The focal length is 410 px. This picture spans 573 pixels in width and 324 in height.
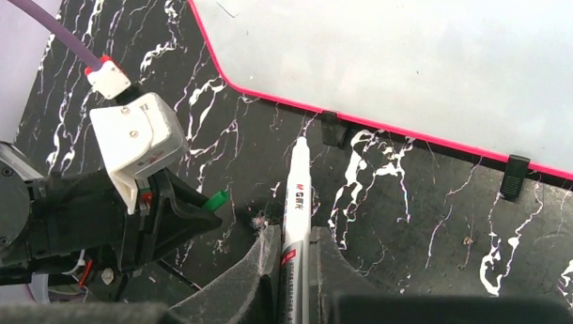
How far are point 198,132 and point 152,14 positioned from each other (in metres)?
0.189

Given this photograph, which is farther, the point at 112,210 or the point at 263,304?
the point at 112,210

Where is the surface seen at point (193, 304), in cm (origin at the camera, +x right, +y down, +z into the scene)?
(-1.7, 2.7, 7.6)

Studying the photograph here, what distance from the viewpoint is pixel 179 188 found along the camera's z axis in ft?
1.188

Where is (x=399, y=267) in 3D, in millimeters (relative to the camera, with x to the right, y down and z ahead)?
(93, 86, 322)

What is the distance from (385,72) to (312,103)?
8.9 centimetres

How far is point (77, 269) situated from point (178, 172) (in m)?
0.193

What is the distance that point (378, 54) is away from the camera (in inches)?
11.03

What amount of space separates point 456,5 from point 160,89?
383 millimetres

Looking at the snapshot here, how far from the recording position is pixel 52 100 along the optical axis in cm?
64.5

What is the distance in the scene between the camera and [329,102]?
346 millimetres

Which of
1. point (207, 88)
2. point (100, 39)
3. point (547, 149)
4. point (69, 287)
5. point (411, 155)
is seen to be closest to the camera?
point (547, 149)

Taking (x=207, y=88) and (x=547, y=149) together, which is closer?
(x=547, y=149)

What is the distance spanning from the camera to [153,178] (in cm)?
30.0

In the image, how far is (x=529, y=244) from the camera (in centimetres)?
27.5

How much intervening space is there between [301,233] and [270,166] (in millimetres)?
278

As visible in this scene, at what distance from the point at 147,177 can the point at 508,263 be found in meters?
0.261

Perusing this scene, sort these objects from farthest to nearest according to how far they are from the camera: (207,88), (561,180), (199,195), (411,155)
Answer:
(207,88), (199,195), (411,155), (561,180)

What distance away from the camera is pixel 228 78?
1.370 ft

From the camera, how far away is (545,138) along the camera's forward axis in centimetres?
24.1

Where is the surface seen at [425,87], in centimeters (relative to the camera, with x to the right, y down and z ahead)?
(9.5, -5.0, 27.3)

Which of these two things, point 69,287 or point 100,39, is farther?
point 100,39

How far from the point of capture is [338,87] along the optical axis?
0.327 m
